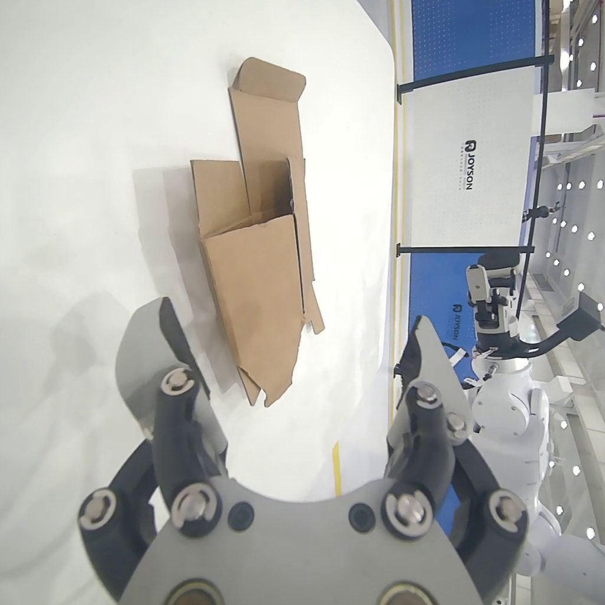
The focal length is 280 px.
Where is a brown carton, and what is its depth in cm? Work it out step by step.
Position in the image: (272, 295)
Endpoints: (243, 62), (269, 404)
Span in pixels = √((269 − 243)² + (404 − 62)²) = 343 px
Physical span ≈ 23.2 cm
Distance from the camera = focal length × physical span ÷ span in pixels = 280 × 23.2 ÷ 343 = 18.9 cm
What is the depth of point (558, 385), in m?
5.245
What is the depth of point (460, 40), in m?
2.016
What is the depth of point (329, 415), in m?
0.416
